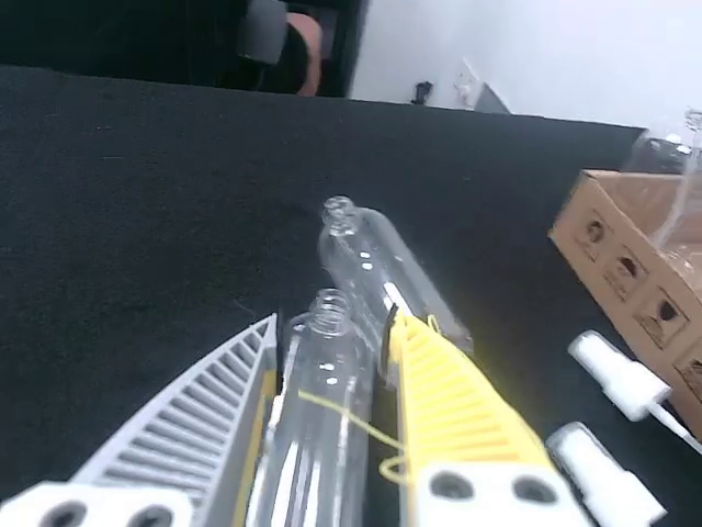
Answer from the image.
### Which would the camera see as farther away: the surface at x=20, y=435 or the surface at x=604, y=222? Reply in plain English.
The surface at x=604, y=222 is more distant.

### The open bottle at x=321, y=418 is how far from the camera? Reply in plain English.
Close to 204 millimeters.

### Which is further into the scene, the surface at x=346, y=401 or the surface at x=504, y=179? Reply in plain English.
the surface at x=504, y=179

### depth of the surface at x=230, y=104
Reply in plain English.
Somewhere near 385 millimeters.

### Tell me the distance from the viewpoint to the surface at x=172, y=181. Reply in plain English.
Looks like 308 millimeters.

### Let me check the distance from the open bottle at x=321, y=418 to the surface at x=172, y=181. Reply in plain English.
About 181 millimeters, straight-line.

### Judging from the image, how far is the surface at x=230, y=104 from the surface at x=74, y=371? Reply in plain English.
Estimated: 243 millimeters.

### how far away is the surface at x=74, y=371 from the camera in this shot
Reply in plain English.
Somewhere near 210 millimeters.

